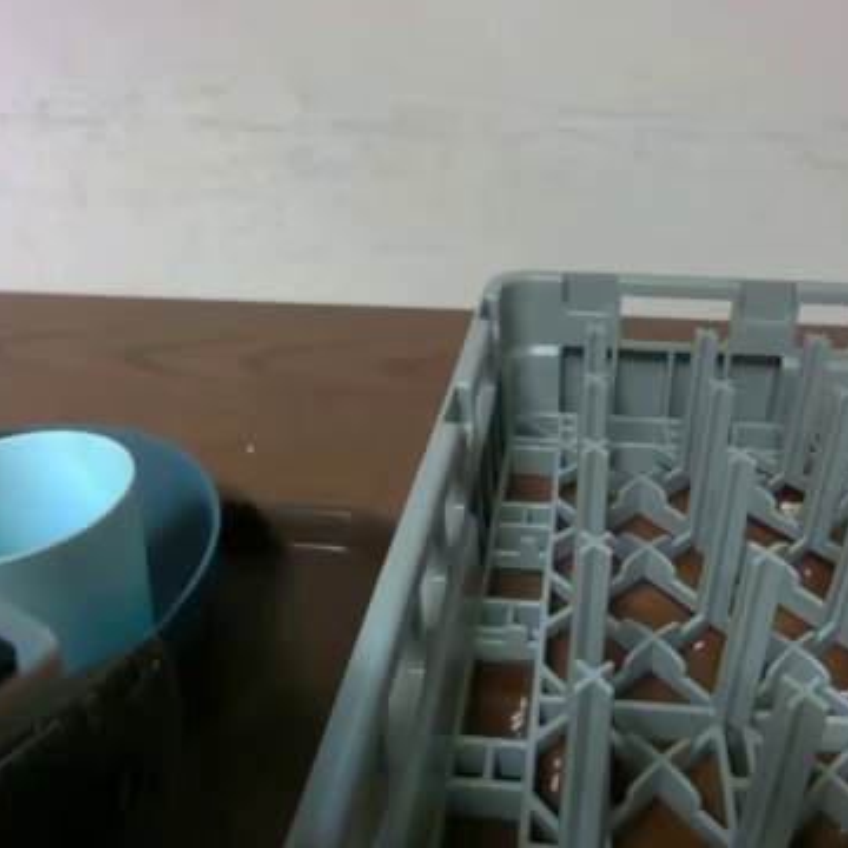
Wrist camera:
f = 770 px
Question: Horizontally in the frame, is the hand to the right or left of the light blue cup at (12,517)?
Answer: right

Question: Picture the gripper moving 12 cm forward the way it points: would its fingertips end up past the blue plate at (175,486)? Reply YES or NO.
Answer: NO

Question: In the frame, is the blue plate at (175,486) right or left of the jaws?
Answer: left

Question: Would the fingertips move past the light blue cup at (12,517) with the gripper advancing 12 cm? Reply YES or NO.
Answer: NO

